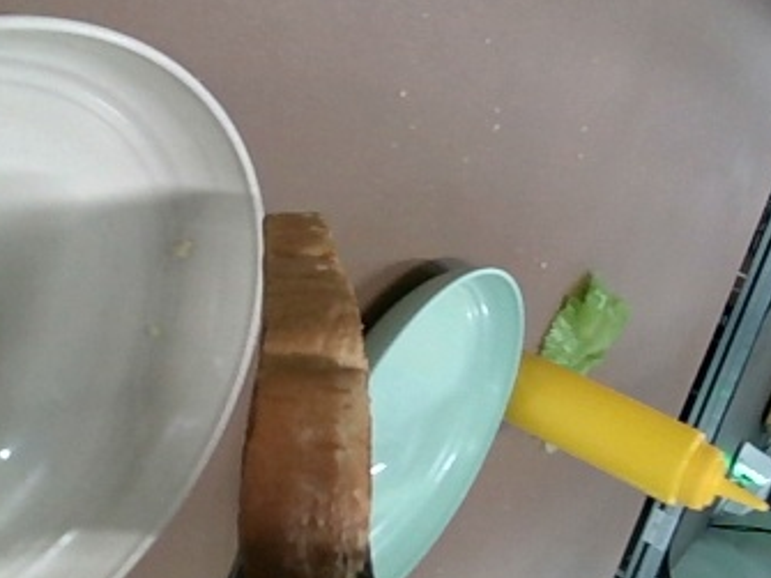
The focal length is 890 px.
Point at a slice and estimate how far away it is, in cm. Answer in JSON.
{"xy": [304, 434], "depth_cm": 12.2}
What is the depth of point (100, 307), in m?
0.27
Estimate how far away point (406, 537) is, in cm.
52.5
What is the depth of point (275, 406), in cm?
12.6
